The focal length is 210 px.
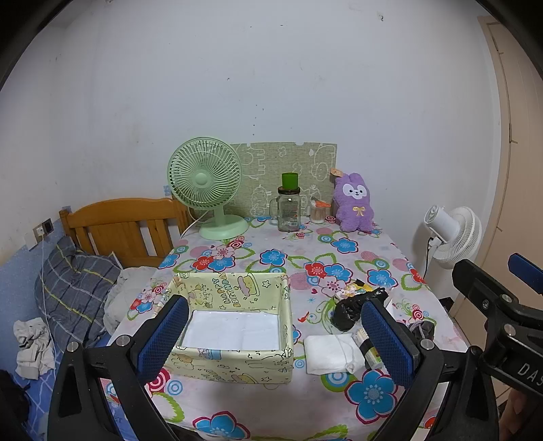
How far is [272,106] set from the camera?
2.057 ft

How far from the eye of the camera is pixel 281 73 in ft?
1.85

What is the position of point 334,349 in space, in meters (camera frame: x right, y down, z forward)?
(0.094, 0.173, 0.279)

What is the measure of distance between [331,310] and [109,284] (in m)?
0.91

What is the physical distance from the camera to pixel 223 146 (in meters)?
0.50

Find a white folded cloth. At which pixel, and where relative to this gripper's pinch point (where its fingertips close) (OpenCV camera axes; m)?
[329,353], offset (0.085, 0.140, 0.142)

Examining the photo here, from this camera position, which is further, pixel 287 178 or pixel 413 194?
pixel 413 194

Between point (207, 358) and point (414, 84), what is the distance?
106.3 cm

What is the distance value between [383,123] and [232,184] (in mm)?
613

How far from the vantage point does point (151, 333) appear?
0.236 feet

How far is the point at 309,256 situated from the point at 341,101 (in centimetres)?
56.4

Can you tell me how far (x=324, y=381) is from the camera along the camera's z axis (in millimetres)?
250

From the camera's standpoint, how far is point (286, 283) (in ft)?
1.04

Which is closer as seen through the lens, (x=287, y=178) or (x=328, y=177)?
(x=287, y=178)

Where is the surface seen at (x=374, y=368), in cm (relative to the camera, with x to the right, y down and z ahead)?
(14.9, 19.4, 23.9)

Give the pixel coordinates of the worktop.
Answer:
(272, 400)

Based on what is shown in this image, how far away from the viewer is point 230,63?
54.0 cm

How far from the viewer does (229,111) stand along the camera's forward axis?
63.3cm

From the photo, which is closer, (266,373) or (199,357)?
(199,357)
